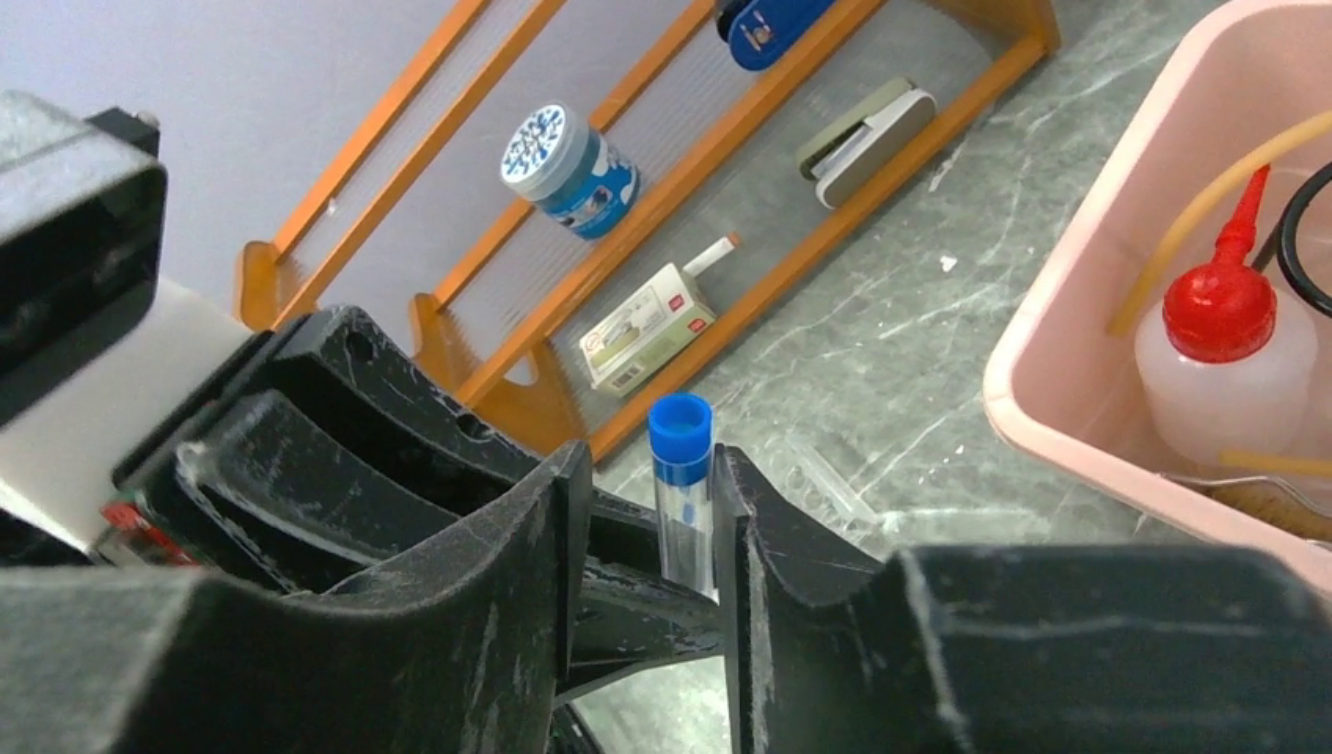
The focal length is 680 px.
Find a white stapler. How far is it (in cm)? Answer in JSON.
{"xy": [853, 148], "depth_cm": 51.3}
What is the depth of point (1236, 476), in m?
0.313
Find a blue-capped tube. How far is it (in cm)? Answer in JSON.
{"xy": [682, 412], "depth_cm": 13.8}
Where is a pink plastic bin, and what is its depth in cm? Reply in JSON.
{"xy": [1246, 82], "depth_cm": 28.7}
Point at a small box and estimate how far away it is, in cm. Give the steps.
Position in the image: (663, 314)
Opposite edges: (591, 378), (696, 288)
Span in pixels = sqrt((696 - 591)^2 + (378 - 288)^2) = 138 px
Physical span ≈ 11.7 cm
Distance from the camera = focal length * physical span / span in pixels = 680 * 11.7 / 138 = 57.7 cm
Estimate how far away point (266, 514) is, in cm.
12.4
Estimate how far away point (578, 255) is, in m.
0.509
